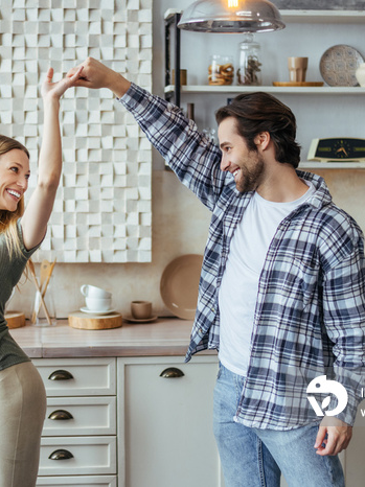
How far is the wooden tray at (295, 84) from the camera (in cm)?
320.5
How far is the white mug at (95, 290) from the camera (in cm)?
321.9
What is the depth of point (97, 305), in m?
3.215
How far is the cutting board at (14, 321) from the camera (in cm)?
320.1
